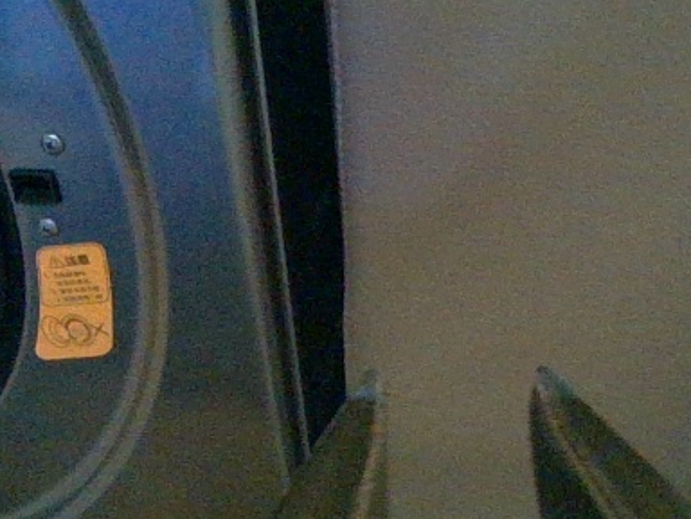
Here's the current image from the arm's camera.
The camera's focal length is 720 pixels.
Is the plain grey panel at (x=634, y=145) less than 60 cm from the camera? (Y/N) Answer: Y
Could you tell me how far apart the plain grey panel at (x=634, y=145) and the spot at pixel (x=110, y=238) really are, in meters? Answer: about 0.214 m
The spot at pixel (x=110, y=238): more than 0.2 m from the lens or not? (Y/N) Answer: Y
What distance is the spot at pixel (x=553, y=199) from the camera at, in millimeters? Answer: about 283 mm
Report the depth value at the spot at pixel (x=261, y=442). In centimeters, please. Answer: about 35.7 cm
